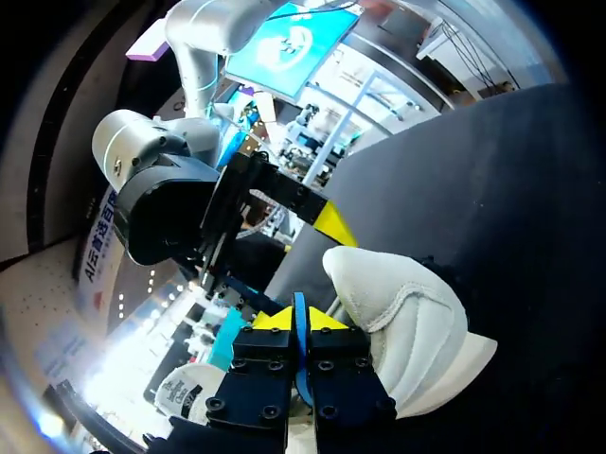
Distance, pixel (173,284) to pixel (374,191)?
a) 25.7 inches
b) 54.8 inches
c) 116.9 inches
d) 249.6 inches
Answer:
d
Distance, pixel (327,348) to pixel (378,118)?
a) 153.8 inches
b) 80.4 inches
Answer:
a
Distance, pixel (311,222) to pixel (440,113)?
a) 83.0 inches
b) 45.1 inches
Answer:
a
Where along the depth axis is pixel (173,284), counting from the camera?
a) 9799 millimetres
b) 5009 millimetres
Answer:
b
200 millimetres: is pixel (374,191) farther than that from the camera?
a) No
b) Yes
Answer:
b
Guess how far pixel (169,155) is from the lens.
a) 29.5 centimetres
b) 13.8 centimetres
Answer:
b
